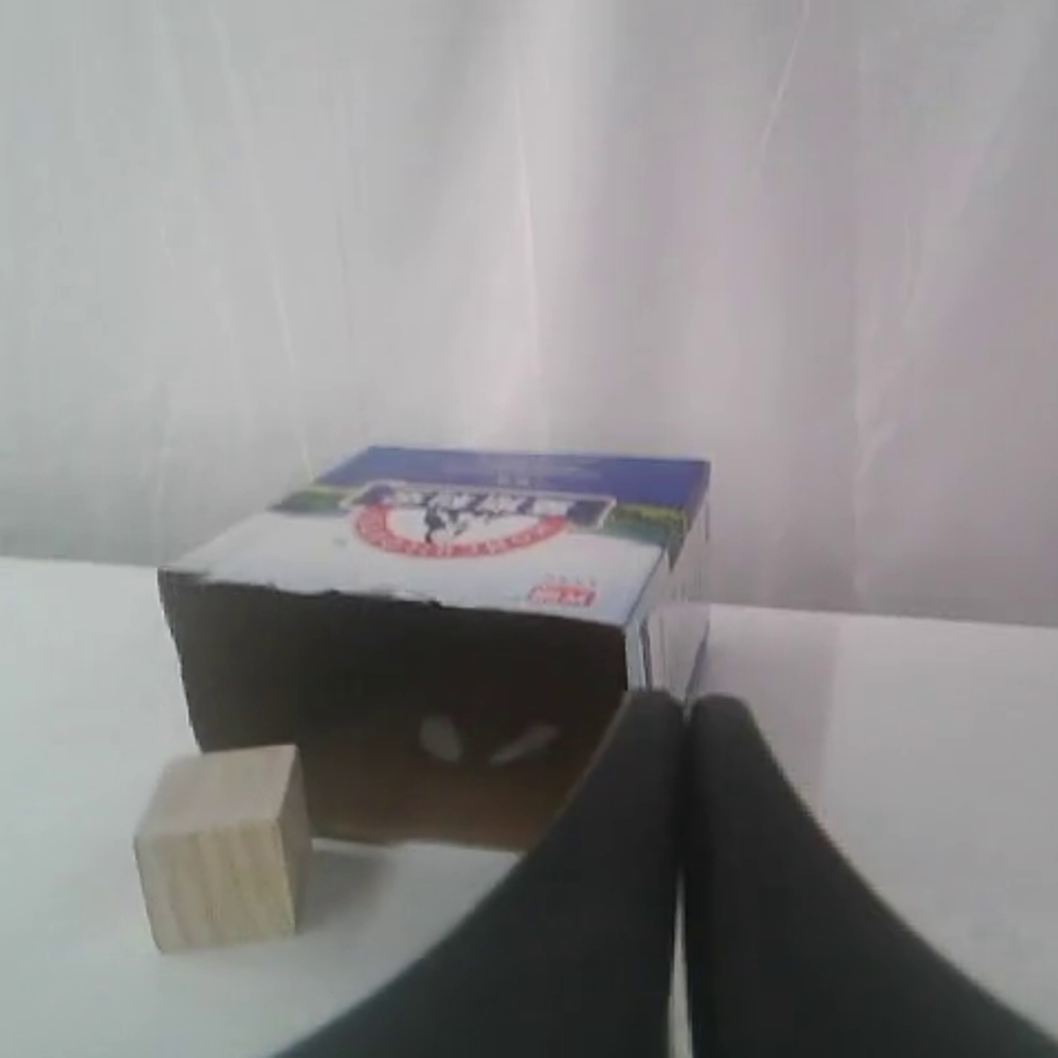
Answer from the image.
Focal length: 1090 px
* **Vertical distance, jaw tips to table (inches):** 11.6
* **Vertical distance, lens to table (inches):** 14.4
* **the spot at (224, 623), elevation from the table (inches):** 4.4
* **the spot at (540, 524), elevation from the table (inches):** 5.3
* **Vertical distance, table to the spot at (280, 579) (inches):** 5.4
